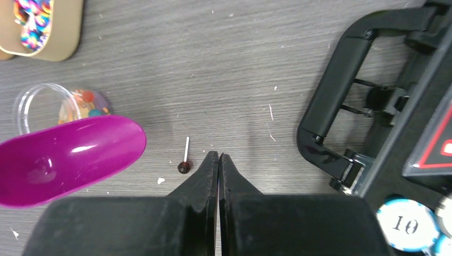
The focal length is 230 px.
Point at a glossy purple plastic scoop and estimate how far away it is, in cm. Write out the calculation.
Pixel: (57, 159)
Opposite edges: (60, 125), (78, 189)
Size in pixels = sqrt((78 - 60)**2 + (189 - 125)**2) = 66 px
True size ~ 5.6 cm
Distance = focal length * true size / size in pixels = 230 * 5.6 / 66 = 19.5 cm
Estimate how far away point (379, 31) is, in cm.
18.3
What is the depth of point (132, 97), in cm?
28.3
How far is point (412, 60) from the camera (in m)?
0.178
